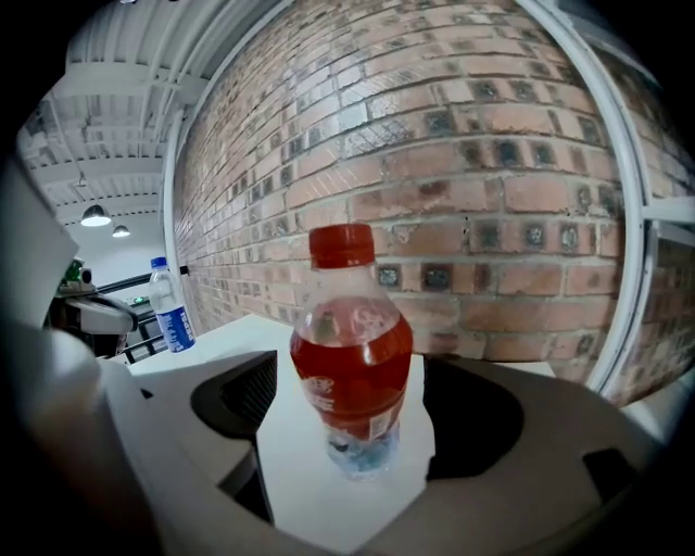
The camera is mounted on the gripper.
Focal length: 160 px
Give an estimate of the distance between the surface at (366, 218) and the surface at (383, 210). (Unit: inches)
1.4
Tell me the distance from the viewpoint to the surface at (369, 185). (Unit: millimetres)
264
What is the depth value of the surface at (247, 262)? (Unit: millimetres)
519
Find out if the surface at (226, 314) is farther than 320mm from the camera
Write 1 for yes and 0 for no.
1
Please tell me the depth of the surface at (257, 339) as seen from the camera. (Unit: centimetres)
39.7
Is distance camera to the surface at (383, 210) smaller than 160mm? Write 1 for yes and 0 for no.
0
